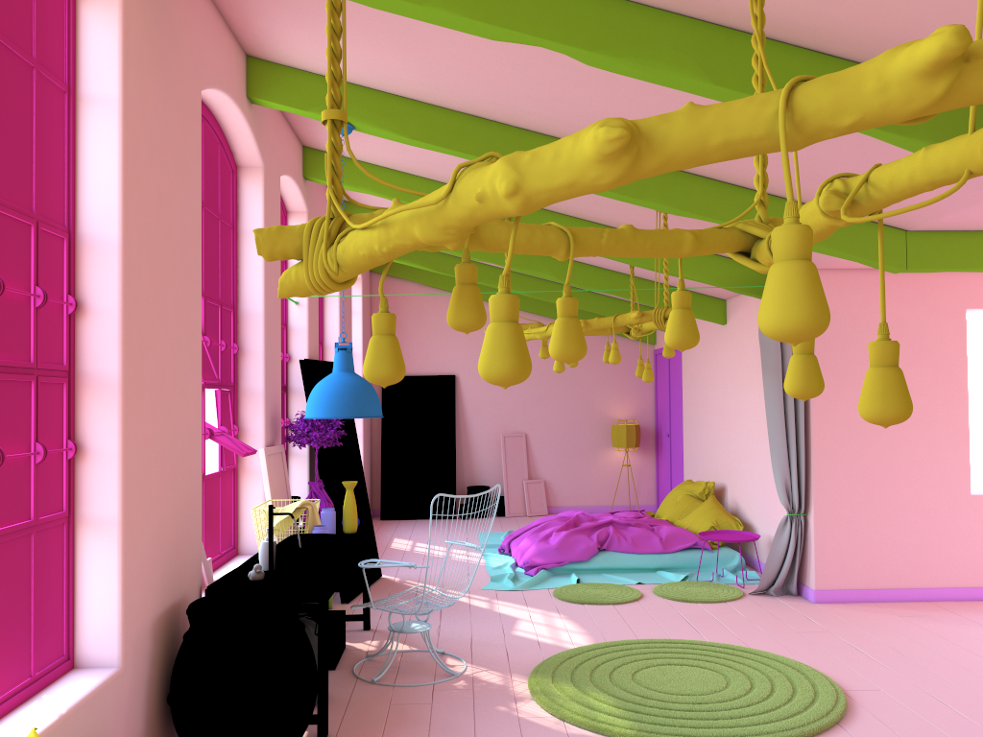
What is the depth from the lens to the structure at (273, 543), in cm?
499.2
